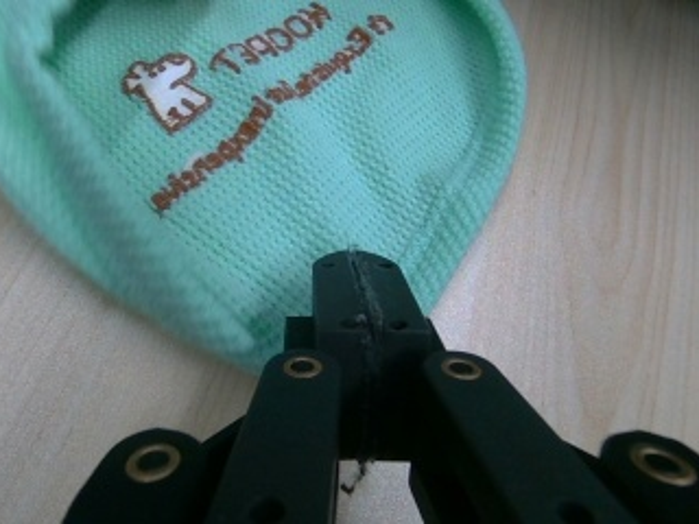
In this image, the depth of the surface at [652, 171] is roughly 6.4 in.
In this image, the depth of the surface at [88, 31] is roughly 4.3 in.
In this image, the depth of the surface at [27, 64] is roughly 3.7 in.
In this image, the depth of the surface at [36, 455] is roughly 3.5 in.
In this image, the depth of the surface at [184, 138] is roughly 4.1 in.
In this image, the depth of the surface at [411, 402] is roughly 3.0 in.
